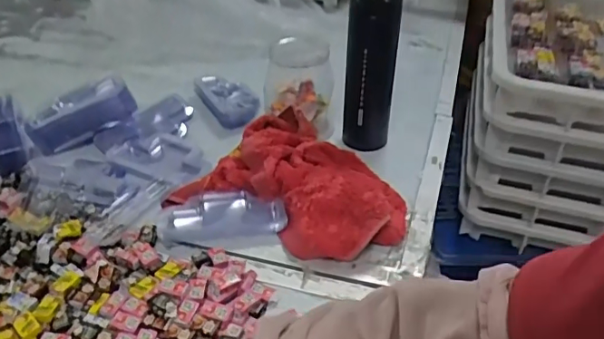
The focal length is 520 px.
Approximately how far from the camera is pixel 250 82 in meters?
0.916

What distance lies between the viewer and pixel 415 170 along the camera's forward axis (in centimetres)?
87.7

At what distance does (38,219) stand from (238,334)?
263 millimetres

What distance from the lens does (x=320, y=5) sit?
1110mm

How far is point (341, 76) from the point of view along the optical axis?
676 millimetres

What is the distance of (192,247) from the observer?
57.0 centimetres

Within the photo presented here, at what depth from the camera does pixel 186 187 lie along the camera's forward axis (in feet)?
2.024

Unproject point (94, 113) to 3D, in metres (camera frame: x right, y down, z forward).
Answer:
(-0.288, -0.077, 0.727)

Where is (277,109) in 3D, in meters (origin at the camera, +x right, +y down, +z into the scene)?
(-0.034, -0.085, 0.736)

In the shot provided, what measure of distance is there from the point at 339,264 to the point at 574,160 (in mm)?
432

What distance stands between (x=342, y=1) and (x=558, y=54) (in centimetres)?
48.7

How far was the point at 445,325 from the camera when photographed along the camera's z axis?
11.70 inches

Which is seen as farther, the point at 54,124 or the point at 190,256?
the point at 54,124

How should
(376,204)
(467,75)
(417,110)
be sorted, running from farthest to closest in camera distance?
1. (467,75)
2. (417,110)
3. (376,204)

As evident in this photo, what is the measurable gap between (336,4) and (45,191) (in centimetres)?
76.3

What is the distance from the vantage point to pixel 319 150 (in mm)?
660

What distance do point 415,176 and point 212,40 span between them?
1.497ft

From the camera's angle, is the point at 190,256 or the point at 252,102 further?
the point at 252,102

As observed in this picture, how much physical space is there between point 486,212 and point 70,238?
623 millimetres

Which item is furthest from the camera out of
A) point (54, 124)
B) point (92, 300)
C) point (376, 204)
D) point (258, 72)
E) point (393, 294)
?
point (258, 72)

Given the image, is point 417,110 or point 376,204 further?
point 417,110

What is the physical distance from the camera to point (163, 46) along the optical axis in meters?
0.948

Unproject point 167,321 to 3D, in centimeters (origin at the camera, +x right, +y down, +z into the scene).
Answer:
(-12.1, 13.7, 47.2)
